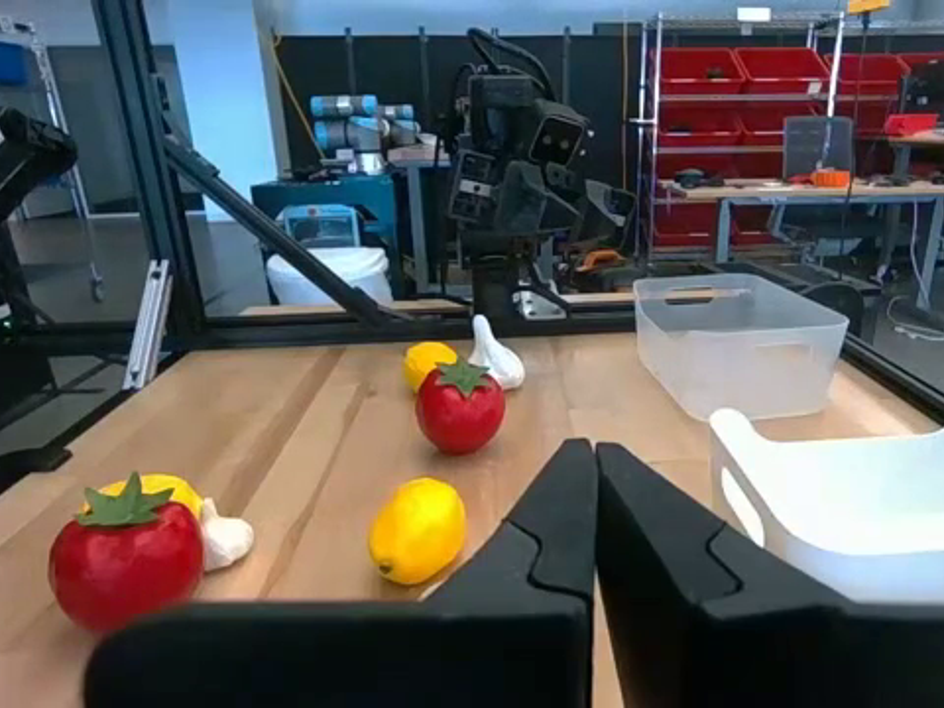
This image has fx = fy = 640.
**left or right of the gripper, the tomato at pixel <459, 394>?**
Hmm, left.

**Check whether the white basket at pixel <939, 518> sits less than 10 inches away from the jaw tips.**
no

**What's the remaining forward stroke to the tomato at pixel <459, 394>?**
I'd say 333 millimetres.

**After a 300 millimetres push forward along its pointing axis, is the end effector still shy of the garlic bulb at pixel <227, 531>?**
no

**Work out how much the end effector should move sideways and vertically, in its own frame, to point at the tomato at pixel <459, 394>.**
In the gripper frame, pointing the fingers straight at the tomato at pixel <459, 394> calls for a shift of 69 millimetres left and 136 millimetres down.

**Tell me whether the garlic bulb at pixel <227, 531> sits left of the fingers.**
yes

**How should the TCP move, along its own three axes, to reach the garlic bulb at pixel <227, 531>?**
Move the gripper 192 millimetres left, 171 millimetres down and 214 millimetres forward.

